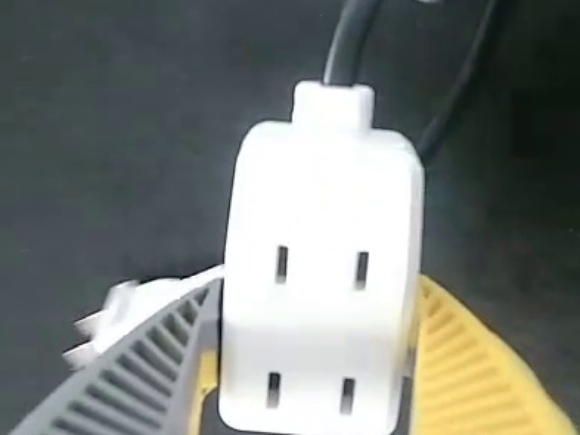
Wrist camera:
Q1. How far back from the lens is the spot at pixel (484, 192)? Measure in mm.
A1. The camera is 151 millimetres from the spot at pixel (484, 192).

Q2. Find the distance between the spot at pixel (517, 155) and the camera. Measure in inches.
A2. That's 5.8 inches.

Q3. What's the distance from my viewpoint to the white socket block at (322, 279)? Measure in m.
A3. It's roughly 0.109 metres from the lens.

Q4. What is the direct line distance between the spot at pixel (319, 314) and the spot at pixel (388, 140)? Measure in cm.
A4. Roughly 3.1 centimetres in a straight line.

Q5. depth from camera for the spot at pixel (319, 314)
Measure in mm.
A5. The camera is 110 millimetres from the spot at pixel (319, 314).

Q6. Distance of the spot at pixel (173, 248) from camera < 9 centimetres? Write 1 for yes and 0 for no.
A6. 0

